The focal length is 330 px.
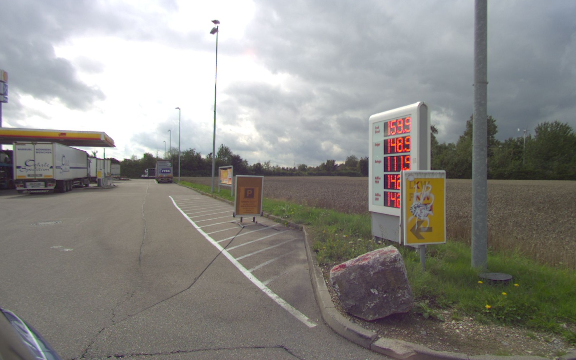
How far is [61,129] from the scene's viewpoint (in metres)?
33.2

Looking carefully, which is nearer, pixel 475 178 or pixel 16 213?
pixel 475 178

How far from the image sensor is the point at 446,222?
14.7ft

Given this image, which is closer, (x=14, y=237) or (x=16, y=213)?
(x=14, y=237)

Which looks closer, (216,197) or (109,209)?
(109,209)

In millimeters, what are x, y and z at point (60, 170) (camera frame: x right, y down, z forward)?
(-18521, -766, 27444)

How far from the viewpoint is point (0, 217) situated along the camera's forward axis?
1212 centimetres

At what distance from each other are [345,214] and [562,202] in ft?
23.7

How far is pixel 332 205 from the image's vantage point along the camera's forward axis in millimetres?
12405

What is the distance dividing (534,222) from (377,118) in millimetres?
4112

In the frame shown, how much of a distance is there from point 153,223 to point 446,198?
8.51 m

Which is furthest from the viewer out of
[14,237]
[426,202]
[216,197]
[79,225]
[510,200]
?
[216,197]

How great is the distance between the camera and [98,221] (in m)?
11.0

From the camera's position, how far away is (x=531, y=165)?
5583 centimetres

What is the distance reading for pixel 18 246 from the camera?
23.6 ft

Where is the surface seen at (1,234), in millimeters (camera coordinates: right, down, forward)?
(-7296, 1341, 8647)

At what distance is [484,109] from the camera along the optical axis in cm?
451

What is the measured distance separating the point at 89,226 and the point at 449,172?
974 centimetres

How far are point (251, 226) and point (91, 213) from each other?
7321 mm

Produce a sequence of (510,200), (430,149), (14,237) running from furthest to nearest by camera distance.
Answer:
(510,200)
(14,237)
(430,149)

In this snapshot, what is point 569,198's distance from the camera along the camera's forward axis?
38.7 feet

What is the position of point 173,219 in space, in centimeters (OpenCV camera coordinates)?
(-389, 130, 1145)

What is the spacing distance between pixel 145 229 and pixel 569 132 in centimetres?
6558
